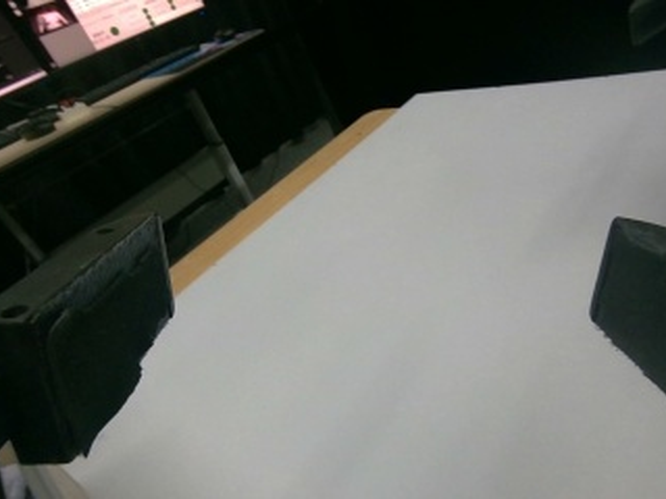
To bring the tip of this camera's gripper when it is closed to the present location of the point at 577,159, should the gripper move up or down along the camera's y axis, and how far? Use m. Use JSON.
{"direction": "up", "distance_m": 0.082}

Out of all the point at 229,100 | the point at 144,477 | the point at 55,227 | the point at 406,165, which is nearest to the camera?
the point at 144,477

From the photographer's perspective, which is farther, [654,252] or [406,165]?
[406,165]

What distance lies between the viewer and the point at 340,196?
0.49 m

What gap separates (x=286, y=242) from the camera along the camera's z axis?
0.45 m

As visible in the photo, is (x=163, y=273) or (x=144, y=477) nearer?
(x=163, y=273)

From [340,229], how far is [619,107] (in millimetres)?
301

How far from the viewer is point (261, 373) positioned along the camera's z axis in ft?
1.04

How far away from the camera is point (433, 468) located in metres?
0.22

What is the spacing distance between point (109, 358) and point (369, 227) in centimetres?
35.4

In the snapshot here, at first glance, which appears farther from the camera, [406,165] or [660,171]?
[406,165]

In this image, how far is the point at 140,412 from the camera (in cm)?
32.8

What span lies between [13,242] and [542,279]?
64.49 inches

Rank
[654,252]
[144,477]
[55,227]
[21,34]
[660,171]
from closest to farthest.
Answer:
[654,252] → [144,477] → [660,171] → [21,34] → [55,227]

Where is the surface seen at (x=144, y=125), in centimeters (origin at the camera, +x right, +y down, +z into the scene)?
(-71.6, -47.2, 173.9)

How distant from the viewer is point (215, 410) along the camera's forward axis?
0.30 metres

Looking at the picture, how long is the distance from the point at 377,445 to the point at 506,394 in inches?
2.93

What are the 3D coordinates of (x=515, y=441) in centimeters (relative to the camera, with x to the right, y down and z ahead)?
(8.9, 9.4, 21.5)

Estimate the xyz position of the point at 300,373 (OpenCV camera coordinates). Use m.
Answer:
(-0.021, 0.083, 0.302)

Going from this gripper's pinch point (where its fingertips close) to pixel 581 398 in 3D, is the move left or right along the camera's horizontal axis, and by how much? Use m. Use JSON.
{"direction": "right", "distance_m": 0.111}

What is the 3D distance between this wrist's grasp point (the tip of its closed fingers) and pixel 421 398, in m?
0.17

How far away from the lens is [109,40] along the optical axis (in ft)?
5.06

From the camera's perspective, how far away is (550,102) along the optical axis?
0.49 metres

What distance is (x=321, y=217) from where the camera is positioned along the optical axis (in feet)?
1.53

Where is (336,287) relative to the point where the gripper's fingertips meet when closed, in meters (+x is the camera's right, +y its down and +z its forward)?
(-0.011, 0.029, 0.252)

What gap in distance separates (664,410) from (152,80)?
1.41 meters

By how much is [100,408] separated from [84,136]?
3.719 feet
